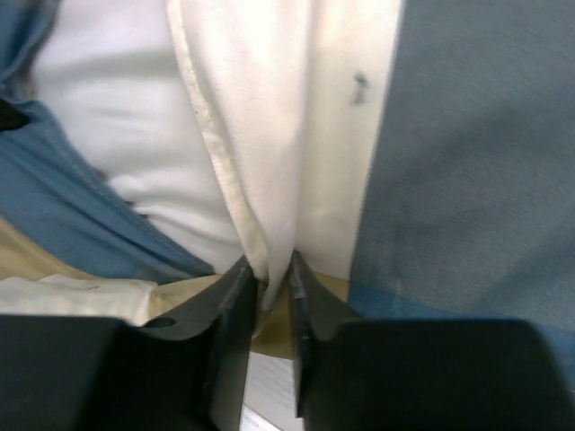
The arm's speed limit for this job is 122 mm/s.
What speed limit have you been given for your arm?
My arm's speed limit is 122 mm/s.
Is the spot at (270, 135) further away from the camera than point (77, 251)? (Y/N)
N
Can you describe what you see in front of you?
Two dark gripper fingers are closed around a fold of pale fabric, with white, cream, tan and blue-grey areas of cloth around it.
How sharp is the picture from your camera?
It is somewhat soft and blurry, with little fine detail.
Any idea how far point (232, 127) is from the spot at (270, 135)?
1.3 centimetres
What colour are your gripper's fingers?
Black
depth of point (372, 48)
12.1 centimetres
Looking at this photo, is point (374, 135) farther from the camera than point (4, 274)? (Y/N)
N
